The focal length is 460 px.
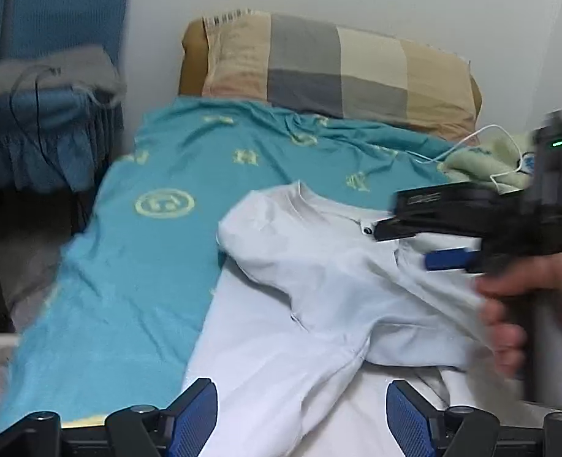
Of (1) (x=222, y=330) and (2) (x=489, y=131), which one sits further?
(2) (x=489, y=131)

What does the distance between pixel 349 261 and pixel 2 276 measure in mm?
961

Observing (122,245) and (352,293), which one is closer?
(352,293)

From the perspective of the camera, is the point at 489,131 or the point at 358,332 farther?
the point at 489,131

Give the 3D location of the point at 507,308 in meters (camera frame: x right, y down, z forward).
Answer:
(0.148, 0.050, 0.270)

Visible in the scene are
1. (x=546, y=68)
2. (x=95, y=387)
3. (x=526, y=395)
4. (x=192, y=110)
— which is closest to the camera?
(x=526, y=395)

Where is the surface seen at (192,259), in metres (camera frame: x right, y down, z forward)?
(-0.090, 0.031, 0.461)

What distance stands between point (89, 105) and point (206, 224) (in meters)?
0.585

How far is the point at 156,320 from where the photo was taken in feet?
1.216

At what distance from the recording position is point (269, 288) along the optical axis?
42.1 centimetres

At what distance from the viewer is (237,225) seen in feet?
1.594

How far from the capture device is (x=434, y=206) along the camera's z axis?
31.1 centimetres

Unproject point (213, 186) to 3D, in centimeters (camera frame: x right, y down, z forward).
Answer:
(-9.2, -5.9, 62.3)

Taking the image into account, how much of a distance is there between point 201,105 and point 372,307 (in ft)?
2.297

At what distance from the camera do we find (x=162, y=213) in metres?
0.540

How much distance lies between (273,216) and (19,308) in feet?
2.396

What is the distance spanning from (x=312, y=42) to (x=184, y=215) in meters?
0.710

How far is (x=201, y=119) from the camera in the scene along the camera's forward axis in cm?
85.2

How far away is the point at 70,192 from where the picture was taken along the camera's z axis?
999 millimetres

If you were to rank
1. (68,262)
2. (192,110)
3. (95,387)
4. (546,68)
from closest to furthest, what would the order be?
(95,387), (68,262), (192,110), (546,68)

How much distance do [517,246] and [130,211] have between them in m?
0.429

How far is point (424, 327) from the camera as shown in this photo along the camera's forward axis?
35.1 cm

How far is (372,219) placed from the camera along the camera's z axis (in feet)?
1.930
